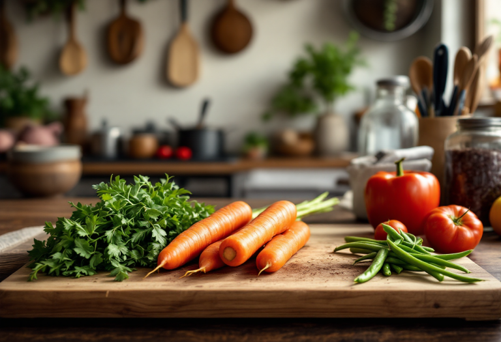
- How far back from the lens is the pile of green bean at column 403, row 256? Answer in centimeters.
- 73.8 centimeters
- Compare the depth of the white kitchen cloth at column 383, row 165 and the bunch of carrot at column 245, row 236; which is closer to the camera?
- The bunch of carrot
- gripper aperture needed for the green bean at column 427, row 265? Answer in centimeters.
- 0.9 centimeters
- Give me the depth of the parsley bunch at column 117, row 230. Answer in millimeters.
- 750 millimeters
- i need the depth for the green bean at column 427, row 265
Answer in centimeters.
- 72.0 centimeters
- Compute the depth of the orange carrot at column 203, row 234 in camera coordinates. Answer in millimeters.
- 808 millimeters
